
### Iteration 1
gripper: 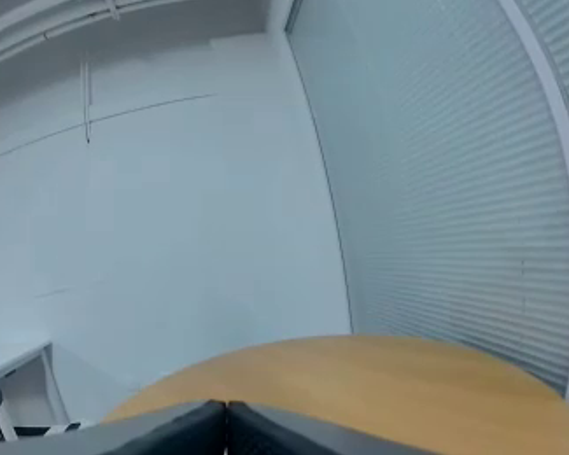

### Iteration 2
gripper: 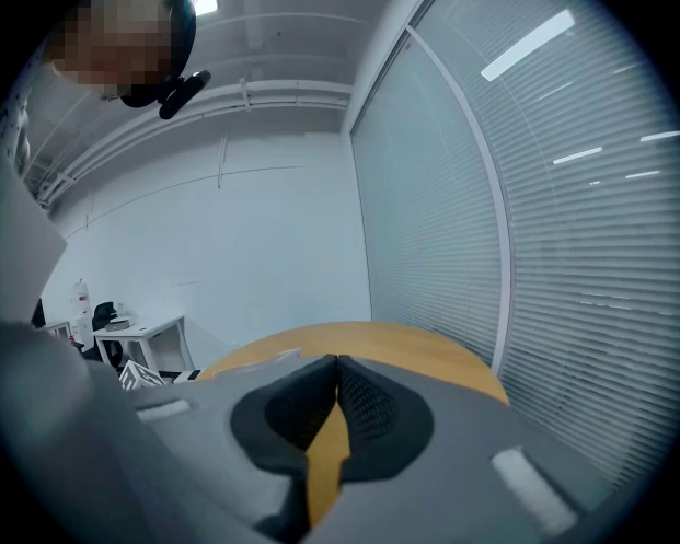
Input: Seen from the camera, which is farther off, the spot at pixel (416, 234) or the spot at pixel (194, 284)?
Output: the spot at pixel (194, 284)
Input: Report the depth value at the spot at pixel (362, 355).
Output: 2.0 feet
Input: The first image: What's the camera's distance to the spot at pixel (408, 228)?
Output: 3.0 feet
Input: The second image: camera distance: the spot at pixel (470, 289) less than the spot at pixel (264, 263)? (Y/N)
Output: Y
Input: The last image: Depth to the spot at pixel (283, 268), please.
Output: 5.0 feet
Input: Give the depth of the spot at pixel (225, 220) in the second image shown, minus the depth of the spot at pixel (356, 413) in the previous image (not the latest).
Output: 3.2 feet
